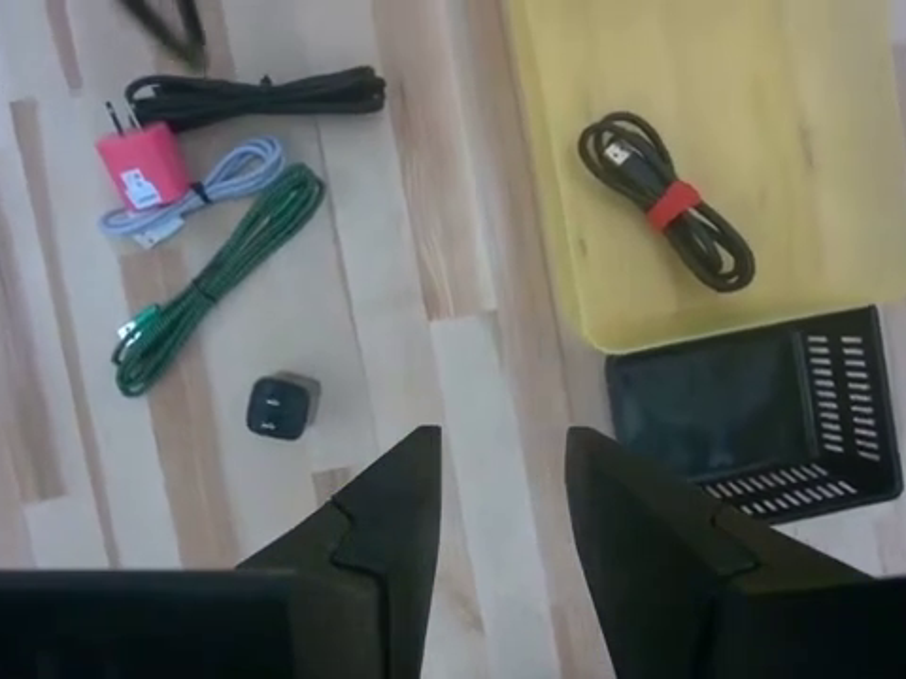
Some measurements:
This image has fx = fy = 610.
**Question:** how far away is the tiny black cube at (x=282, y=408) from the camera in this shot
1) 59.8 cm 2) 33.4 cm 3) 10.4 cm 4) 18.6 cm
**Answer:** 2) 33.4 cm

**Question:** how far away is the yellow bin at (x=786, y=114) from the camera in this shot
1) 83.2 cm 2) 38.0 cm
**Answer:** 2) 38.0 cm

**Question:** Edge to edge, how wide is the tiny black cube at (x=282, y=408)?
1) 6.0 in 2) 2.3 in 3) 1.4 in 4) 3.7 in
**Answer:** 3) 1.4 in

